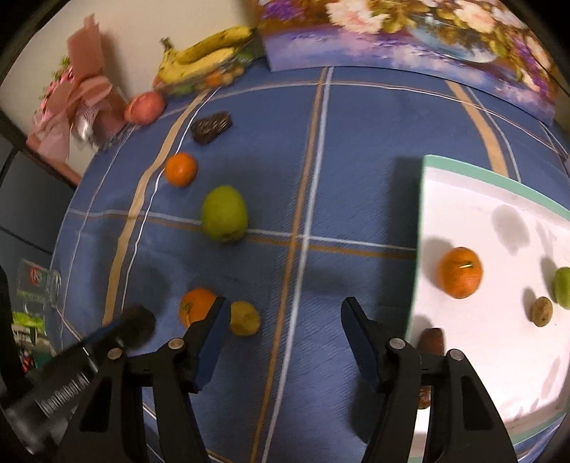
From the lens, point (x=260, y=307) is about 15.5 cm away.
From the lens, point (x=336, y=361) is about 12.9 cm away.
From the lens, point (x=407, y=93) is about 19.4 cm away.
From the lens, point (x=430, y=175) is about 14.5 cm away.
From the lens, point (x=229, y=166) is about 21.3 cm away.
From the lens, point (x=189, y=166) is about 20.9 cm away.
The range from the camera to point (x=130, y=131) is 36.1 cm.
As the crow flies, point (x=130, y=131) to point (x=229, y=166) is 37.6 cm.
